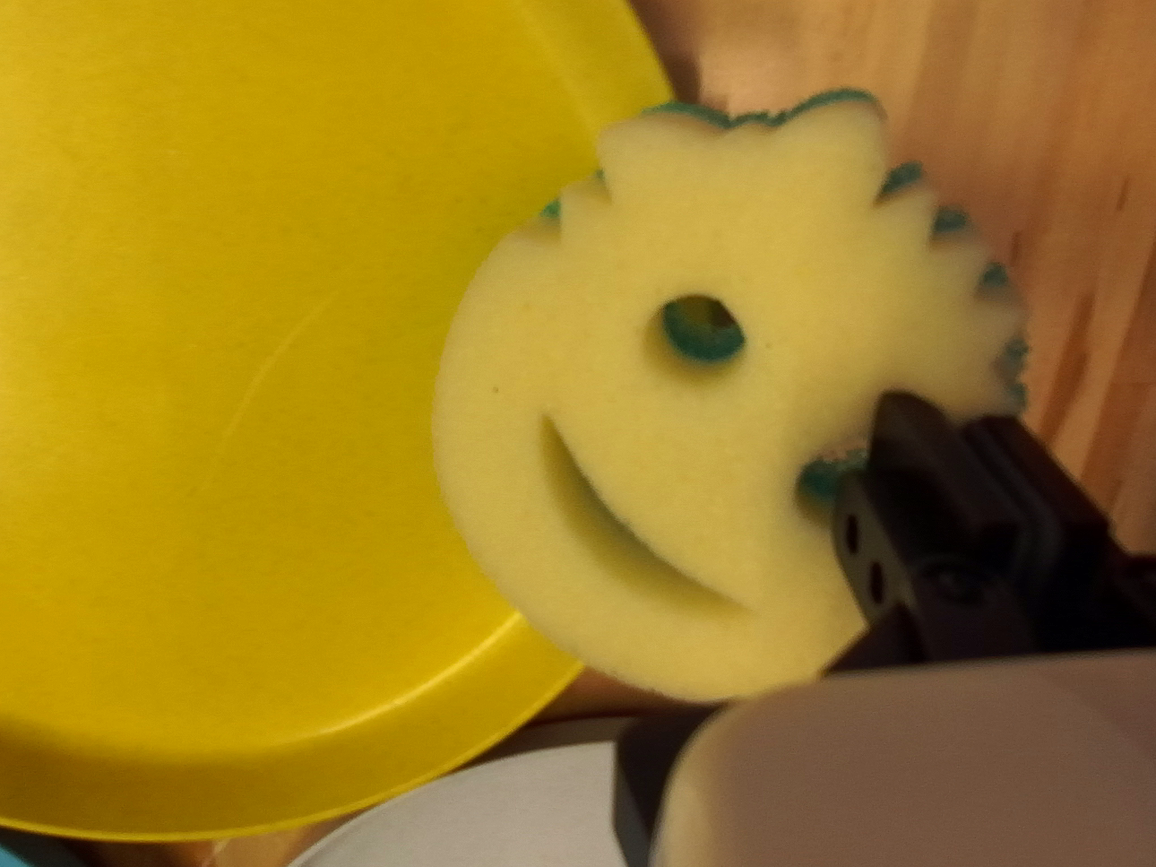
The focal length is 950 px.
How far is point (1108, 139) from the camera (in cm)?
22.4
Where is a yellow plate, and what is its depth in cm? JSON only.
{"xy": [104, 227], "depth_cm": 20.3}
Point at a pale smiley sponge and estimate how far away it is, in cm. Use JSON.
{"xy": [743, 283], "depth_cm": 14.5}
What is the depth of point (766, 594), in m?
0.16
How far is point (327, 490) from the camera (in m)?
0.24
